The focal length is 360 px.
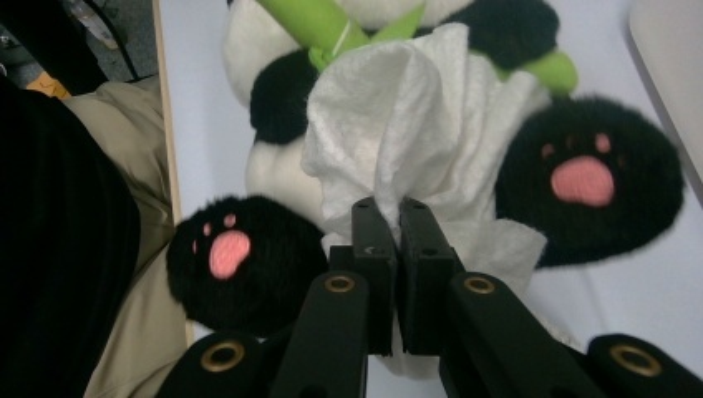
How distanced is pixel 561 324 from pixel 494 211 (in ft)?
0.42

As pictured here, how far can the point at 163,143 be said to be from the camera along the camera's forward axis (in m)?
0.36

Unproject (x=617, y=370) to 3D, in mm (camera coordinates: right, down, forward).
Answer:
(39, 25, 52)

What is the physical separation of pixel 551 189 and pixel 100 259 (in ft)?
1.11

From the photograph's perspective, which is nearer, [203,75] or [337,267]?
[337,267]

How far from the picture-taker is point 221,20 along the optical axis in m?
0.27

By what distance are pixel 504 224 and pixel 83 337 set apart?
0.34 meters

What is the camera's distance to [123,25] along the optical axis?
114.7 cm

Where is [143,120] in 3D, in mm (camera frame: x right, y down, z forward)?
(-212, -82, 366)

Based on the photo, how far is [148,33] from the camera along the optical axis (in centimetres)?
113.6

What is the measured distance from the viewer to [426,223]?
0.09m

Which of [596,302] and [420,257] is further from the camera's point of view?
[596,302]

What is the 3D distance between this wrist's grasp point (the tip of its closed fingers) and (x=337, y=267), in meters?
0.03

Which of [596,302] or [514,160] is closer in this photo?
[514,160]

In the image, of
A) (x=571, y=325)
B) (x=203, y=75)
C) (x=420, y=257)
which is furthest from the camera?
(x=203, y=75)

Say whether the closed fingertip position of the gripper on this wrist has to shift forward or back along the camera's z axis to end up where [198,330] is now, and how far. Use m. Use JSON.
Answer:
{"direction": "forward", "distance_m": 0.092}

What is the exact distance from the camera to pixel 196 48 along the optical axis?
0.26m

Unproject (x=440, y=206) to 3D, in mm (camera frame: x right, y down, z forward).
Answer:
(27, 2, 109)

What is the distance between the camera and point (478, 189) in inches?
4.24

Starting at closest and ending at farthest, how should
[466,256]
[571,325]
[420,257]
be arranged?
1. [420,257]
2. [466,256]
3. [571,325]

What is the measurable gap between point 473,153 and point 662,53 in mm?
206

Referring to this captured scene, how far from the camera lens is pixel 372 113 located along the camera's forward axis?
11.0cm

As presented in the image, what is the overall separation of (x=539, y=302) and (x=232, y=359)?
0.19m

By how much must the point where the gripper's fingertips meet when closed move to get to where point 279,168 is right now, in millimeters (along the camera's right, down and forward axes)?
(-34, -20, 17)

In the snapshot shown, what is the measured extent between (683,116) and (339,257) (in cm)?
24.7

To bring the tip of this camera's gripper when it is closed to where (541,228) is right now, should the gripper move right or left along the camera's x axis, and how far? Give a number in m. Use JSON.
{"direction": "right", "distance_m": 0.045}

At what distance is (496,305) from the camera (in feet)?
0.21
